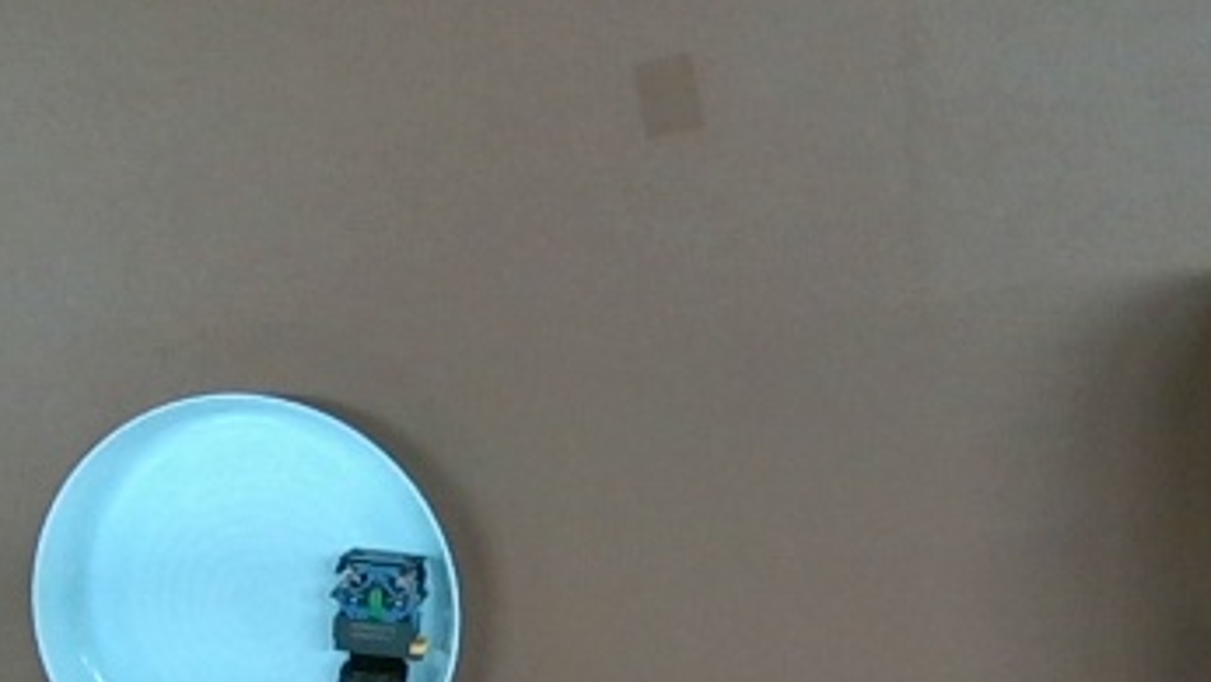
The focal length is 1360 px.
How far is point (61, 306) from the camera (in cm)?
57.6
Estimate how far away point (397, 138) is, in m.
0.553
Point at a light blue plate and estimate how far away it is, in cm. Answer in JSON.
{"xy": [204, 522], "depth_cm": 58.4}
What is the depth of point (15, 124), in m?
0.566
